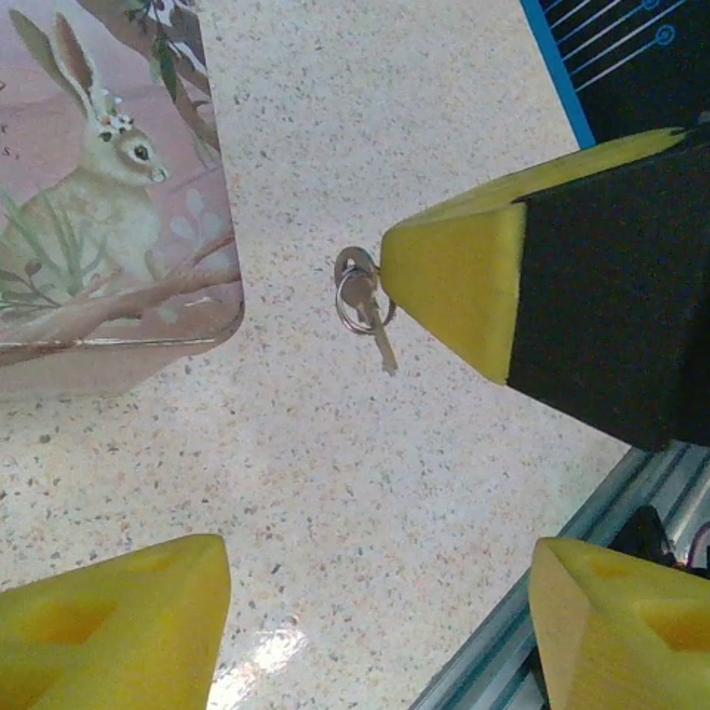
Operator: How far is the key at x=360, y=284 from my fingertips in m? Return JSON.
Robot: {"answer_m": 0.064}
